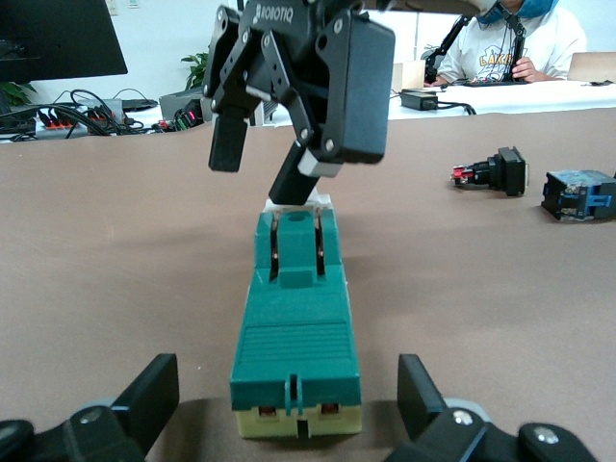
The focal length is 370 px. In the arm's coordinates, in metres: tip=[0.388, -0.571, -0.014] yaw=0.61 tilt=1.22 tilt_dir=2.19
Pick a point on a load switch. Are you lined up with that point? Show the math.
Load switch: at (299, 337)
Going straight down, the gripper lands at: (287, 376)
Offset right in the picture ≈ 0.007 m
Offset up in the picture ≈ -0.014 m, ignoring height (the point only appears above the landing spot because of the viewpoint)
Picture right, in the arm's axes = (cos(yaw), sin(yaw)) = (cos(0.61), sin(0.61)) = (0.820, 0.573)
Picture up, in the arm's axes = (-sin(yaw), cos(yaw)) = (-0.573, 0.820)
Move = offset right × picture right + offset up × picture up = 0.007 × (0.820, 0.573) + (-0.014) × (-0.573, 0.820) = (0.014, -0.007) m
New position = tip + move = (0.388, -0.571) + (0.014, -0.007) = (0.402, -0.578) m
Length of the move = √(0.014² + (-0.007)²) = 0.016 m
Lined up (within 0.02 m)? 0.016 < 0.02, so yes
